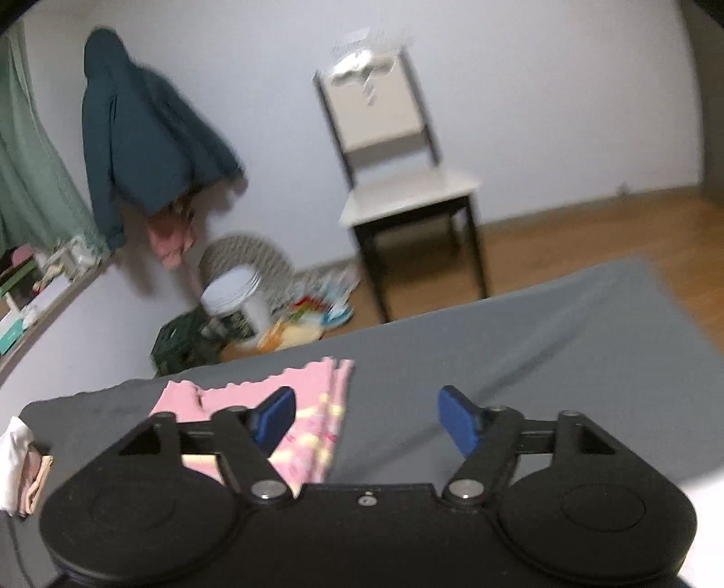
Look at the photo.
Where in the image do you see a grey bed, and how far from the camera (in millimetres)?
(521, 362), 277 millimeters
